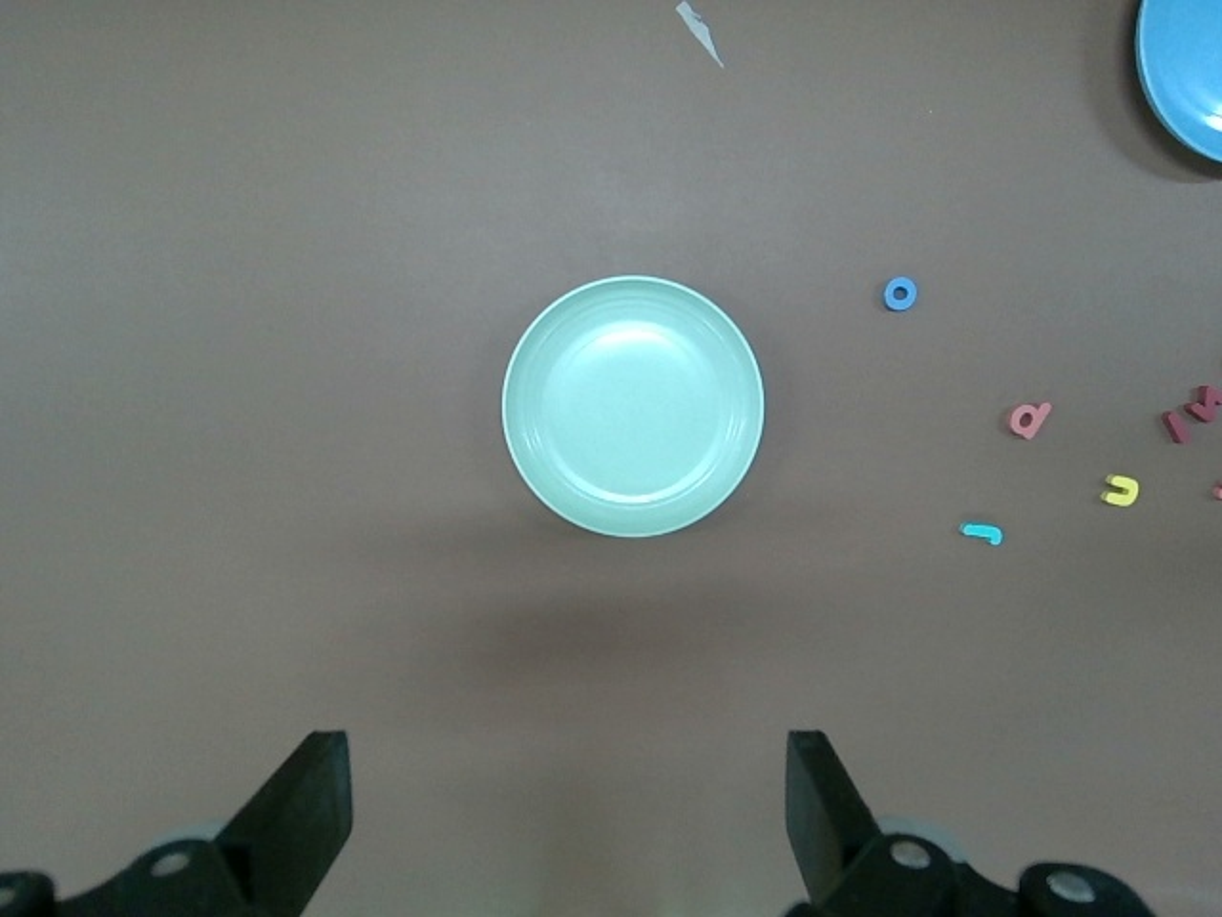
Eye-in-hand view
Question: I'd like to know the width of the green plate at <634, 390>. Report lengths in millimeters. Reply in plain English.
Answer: Side to side, the width of the green plate at <634, 390> is about 197 mm.

